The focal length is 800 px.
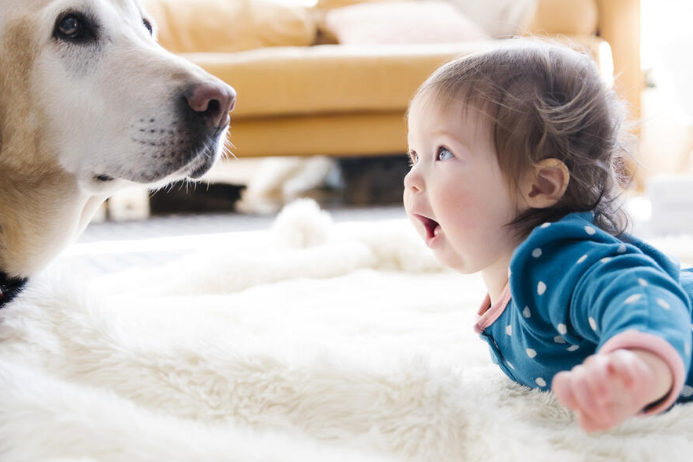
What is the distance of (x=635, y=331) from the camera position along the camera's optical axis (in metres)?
0.61

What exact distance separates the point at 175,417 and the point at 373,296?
2.78 ft

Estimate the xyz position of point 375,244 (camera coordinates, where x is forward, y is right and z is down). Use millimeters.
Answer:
(1898, 66, 32)

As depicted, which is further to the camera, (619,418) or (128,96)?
(128,96)

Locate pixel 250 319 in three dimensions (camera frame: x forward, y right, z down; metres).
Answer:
(1.26, -0.15, 0.14)

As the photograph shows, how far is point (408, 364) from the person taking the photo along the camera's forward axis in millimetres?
852

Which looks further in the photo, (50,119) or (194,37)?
(194,37)

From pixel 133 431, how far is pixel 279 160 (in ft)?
11.6

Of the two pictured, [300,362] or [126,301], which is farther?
[126,301]

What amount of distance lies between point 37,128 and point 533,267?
2.06ft

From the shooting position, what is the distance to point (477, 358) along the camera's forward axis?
112 cm

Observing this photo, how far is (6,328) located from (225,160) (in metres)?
3.00

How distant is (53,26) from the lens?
1.02m

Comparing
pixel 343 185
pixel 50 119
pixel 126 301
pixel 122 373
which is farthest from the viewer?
pixel 343 185

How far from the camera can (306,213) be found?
201cm

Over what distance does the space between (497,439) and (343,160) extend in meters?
3.32

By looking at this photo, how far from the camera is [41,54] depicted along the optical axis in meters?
1.01

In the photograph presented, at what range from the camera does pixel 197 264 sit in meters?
1.68

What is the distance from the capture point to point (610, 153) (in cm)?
91

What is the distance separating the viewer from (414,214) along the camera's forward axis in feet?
3.14

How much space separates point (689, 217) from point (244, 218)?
1.67 m

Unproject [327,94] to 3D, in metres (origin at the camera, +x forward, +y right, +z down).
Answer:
(3.36, -0.08, -0.57)

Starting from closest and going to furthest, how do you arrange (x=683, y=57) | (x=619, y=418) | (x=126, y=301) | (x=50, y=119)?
(x=619, y=418), (x=50, y=119), (x=126, y=301), (x=683, y=57)
